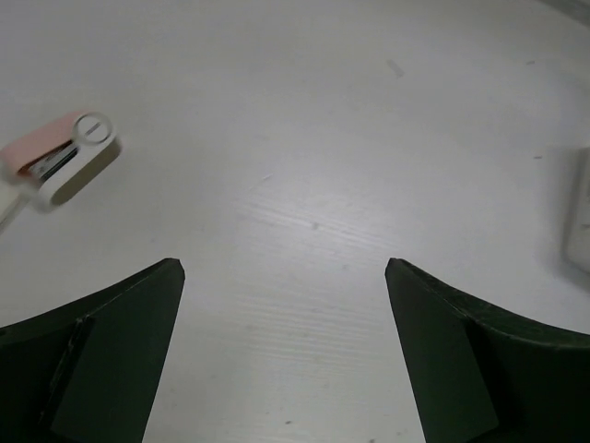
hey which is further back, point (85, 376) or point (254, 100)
The more distant is point (254, 100).
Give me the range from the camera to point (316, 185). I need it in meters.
Close to 0.296 m.
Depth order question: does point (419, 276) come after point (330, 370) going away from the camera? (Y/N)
N
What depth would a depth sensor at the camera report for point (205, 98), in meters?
Approximately 0.279 m.
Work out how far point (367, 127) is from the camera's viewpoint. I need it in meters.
Its depth is about 0.320 m.
